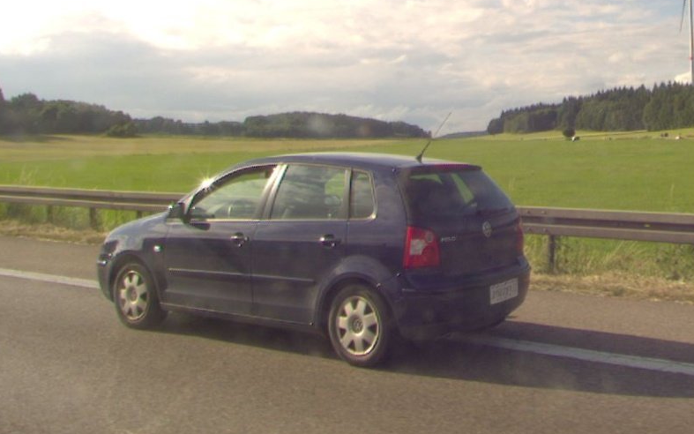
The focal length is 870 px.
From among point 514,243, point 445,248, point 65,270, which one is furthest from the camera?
point 65,270

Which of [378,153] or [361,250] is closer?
[361,250]

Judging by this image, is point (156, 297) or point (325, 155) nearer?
point (325, 155)

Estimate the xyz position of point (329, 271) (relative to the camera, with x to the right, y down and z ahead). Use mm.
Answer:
(-96, 360, 6217)

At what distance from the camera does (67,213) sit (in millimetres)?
17388

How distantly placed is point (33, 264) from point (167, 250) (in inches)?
208

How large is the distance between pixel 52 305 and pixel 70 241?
609 cm

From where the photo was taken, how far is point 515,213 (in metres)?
6.41

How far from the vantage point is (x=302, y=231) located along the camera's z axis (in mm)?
6439

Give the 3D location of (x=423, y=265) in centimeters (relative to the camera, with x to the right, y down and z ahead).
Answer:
(50, 30, 557)

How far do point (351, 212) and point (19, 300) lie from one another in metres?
3.83

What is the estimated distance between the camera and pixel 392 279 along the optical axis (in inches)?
231

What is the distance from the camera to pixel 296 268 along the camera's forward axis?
647cm

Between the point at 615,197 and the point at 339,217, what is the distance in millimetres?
46123

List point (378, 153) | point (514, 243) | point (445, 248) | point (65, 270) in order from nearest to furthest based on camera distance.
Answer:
1. point (445, 248)
2. point (514, 243)
3. point (378, 153)
4. point (65, 270)

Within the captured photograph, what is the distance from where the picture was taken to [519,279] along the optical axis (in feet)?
20.6

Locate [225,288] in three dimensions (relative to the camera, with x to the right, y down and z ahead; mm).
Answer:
(-878, 506, 6970)

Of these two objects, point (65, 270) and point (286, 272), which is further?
point (65, 270)

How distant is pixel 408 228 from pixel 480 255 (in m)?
0.57

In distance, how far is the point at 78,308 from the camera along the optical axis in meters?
8.76

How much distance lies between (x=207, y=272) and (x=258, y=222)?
1.91 feet

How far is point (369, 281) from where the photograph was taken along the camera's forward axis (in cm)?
630

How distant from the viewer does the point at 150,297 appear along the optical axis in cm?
754
